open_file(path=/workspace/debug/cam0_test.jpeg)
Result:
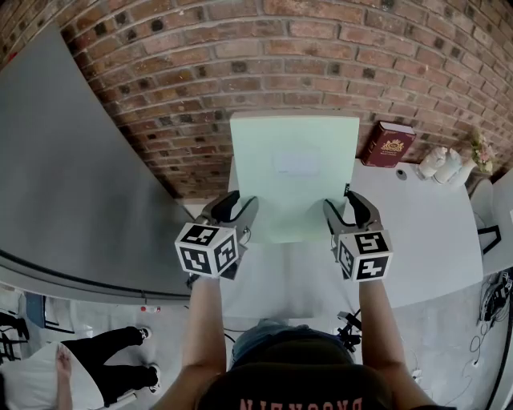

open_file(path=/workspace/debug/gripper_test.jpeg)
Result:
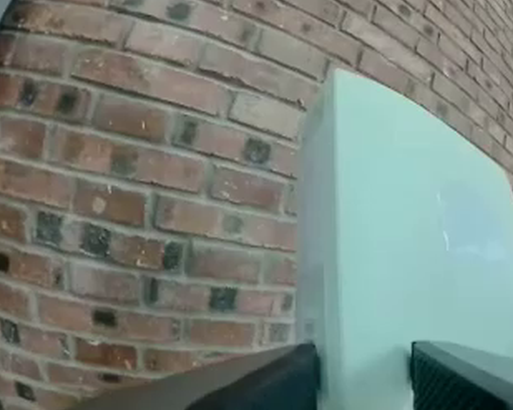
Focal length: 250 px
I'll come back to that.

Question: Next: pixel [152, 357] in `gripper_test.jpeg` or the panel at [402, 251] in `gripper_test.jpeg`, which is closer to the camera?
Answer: That would be the panel at [402, 251] in `gripper_test.jpeg`.

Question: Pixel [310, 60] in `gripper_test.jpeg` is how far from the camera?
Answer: The camera is 38.8cm from pixel [310, 60] in `gripper_test.jpeg`.

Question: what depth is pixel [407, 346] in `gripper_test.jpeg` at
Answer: I'd say 8.3cm.

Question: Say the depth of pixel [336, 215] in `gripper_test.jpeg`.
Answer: Estimated at 10.2cm.

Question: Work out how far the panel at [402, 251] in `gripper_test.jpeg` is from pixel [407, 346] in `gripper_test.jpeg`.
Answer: Around 4.2cm, point to point.

